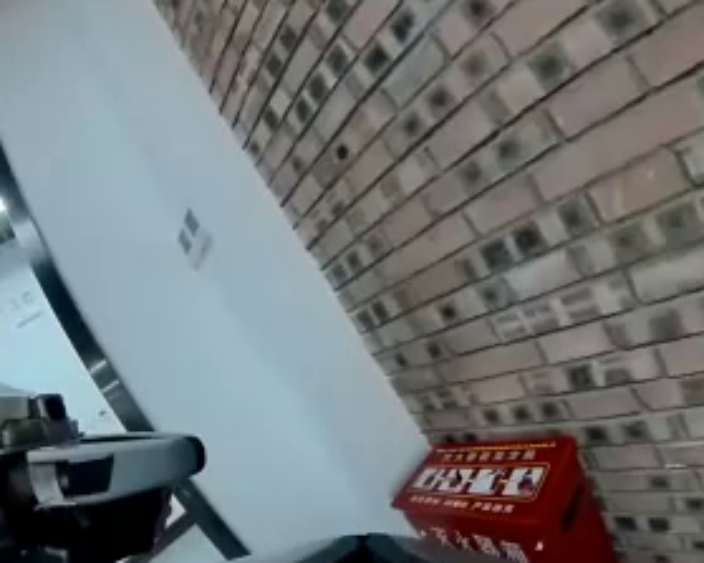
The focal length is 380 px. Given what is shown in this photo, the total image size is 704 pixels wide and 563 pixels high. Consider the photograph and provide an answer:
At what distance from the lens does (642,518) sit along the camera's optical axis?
0.533m

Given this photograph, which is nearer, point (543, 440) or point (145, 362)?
point (543, 440)

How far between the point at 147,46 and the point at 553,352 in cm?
123.7

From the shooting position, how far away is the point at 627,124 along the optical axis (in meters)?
0.388

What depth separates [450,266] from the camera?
25.85 inches

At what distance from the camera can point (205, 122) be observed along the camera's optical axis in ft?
3.080

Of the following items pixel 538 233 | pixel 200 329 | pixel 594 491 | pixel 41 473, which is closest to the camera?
pixel 41 473

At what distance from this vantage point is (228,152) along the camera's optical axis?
937mm

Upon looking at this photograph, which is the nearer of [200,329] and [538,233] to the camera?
[538,233]

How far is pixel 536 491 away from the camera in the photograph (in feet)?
1.708

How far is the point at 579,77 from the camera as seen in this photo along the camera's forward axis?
40.6 centimetres

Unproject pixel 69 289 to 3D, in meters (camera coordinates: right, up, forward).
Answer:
(-0.657, 0.002, 0.788)

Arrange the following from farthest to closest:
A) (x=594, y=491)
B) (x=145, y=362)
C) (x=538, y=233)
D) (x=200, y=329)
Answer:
(x=200, y=329)
(x=145, y=362)
(x=594, y=491)
(x=538, y=233)

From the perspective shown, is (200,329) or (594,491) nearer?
(594,491)

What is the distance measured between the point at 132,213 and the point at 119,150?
179 millimetres

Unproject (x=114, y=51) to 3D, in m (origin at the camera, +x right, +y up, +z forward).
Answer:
(-0.657, 0.661, 0.928)

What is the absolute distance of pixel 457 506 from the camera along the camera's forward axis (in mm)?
604

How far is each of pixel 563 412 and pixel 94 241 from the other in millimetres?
1083

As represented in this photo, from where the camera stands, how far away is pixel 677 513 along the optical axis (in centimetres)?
47.5

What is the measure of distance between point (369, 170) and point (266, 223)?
1.093 feet

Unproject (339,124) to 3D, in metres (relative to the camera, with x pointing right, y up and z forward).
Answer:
(-0.024, 0.291, 0.703)

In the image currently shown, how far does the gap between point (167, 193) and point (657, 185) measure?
38.17 inches

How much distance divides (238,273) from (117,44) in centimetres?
77.1
